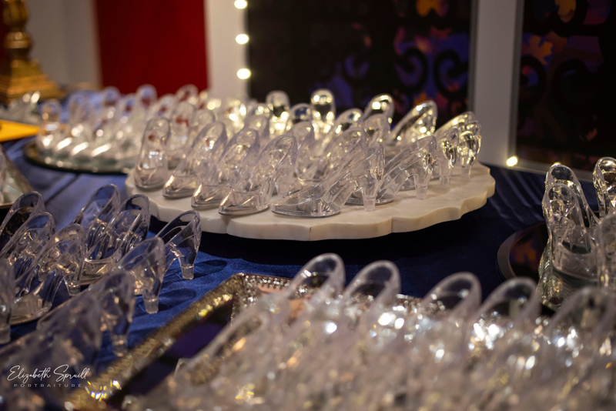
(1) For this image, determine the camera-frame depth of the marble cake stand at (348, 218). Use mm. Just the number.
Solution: 734
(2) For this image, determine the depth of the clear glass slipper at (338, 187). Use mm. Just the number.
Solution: 745
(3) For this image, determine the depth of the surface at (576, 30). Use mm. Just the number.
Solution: 936
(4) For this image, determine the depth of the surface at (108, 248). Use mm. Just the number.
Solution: 706
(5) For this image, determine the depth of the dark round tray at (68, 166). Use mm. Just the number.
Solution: 978
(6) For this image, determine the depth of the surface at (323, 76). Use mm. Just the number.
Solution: 1269
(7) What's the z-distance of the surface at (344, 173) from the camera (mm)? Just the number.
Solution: 744
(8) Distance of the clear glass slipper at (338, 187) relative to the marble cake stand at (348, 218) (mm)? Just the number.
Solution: 28
